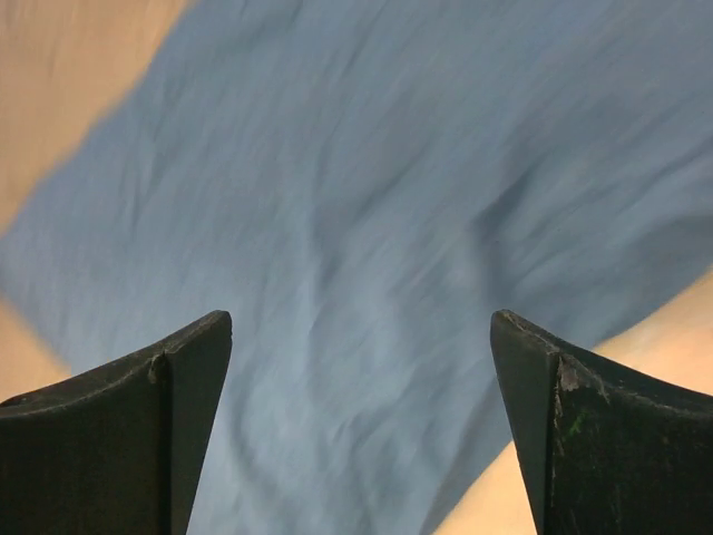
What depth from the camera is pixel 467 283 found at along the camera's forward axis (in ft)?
0.745

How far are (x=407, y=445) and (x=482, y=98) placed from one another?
0.631 ft

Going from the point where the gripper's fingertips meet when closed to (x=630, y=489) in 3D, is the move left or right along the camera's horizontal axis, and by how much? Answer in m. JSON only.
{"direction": "right", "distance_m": 0.046}

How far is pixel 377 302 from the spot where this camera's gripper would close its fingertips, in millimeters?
95

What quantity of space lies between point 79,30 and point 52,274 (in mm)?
304

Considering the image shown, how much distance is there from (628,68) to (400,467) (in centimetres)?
23.4

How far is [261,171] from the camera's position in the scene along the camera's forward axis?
28.3 cm

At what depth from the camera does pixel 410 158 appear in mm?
235

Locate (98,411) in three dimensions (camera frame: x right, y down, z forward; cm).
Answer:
(-4.6, 2.4, 7.5)

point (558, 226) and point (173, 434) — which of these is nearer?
point (173, 434)

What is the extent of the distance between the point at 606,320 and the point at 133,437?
0.698ft

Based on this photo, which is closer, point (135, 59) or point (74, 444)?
point (74, 444)

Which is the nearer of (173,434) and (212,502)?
(173,434)

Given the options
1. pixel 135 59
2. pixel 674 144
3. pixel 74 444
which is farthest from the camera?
pixel 135 59

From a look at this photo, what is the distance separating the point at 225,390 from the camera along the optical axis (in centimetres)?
27.3

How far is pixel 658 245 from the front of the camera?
205mm

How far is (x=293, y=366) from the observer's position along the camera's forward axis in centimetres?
26.4

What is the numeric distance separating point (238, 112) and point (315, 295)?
0.449 ft

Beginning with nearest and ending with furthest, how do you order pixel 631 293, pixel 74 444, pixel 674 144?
pixel 74 444
pixel 674 144
pixel 631 293

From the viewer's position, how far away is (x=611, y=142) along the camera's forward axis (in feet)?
0.624

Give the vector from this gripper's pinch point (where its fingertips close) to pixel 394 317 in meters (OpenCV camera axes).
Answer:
(0.018, 0.008, 0.090)

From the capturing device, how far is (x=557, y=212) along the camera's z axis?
0.671 ft

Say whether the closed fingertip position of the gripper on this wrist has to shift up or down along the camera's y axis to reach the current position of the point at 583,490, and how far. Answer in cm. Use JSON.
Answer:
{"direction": "down", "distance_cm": 2.8}

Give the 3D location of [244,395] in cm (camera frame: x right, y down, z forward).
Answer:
(-7.4, 7.5, 27.1)

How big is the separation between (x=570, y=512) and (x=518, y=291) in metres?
0.141

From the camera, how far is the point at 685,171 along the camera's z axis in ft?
0.616

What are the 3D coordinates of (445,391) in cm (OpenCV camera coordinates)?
(4.5, 6.6, 24.2)
